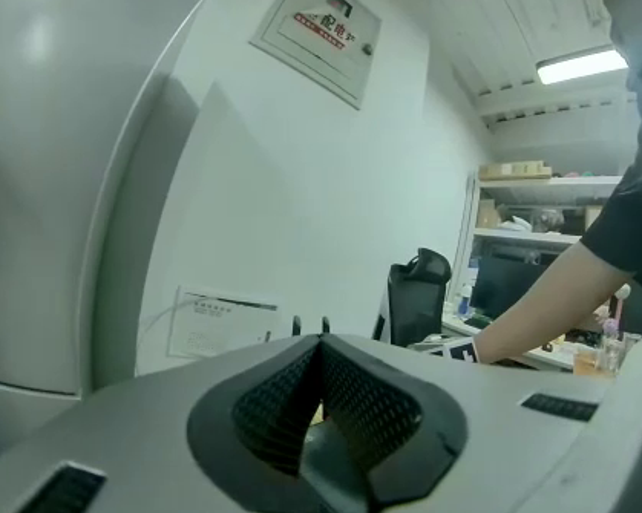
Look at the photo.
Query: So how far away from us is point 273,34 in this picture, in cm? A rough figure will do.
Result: Measured from the camera, point 273,34 is 54 centimetres away.
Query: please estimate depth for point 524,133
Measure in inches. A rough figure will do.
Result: The camera sees point 524,133 at a depth of 68 inches.
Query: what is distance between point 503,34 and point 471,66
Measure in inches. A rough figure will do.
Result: The distance from point 503,34 to point 471,66 is 18 inches.
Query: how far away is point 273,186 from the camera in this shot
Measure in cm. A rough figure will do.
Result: The estimated depth of point 273,186 from the camera is 67 centimetres.
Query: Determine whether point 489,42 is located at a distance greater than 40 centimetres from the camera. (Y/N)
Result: Y.
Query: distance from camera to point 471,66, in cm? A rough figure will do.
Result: From the viewpoint of this photo, point 471,66 is 141 centimetres away.
